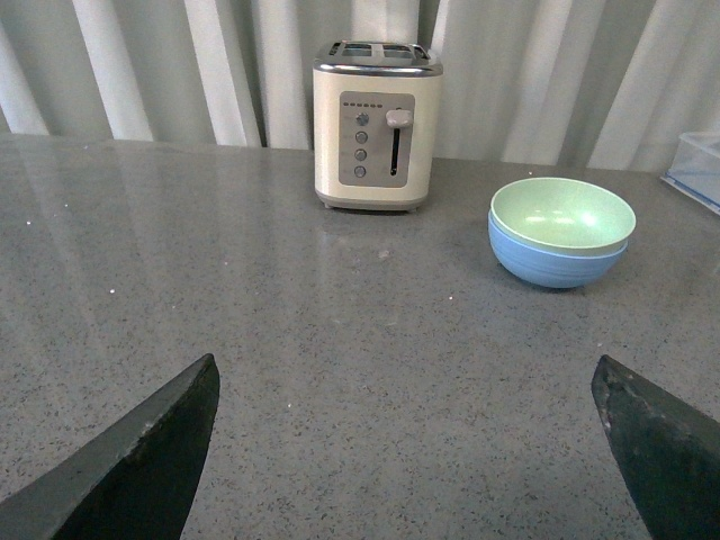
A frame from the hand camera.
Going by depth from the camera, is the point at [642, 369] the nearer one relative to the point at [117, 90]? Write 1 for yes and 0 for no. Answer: 1
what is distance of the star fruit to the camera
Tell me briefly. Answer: I don't see any star fruit in this image.
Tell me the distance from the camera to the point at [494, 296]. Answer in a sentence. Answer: The point at [494, 296] appears at a camera distance of 17.2 in.
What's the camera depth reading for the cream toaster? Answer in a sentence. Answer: The cream toaster appears at a camera distance of 20.0 in.
